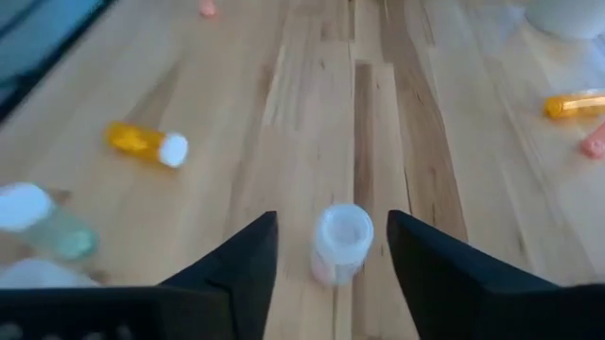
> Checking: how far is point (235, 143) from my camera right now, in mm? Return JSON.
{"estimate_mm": 275}
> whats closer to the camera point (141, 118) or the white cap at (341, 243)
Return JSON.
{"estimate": "white cap at (341, 243)"}
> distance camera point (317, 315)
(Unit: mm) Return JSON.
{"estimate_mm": 197}
